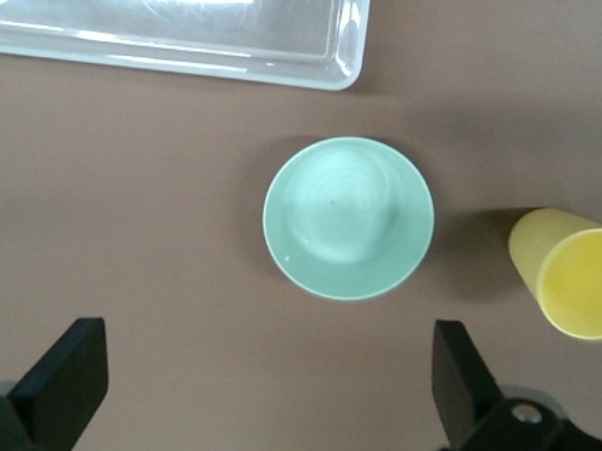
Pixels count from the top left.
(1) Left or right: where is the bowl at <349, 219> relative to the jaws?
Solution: right
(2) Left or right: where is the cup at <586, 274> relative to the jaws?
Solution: right
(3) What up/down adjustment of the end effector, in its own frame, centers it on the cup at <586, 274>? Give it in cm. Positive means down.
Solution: 5.4
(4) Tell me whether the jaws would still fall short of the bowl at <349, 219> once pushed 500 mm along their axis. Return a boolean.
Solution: False
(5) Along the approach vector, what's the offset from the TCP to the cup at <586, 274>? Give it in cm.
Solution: 23.5
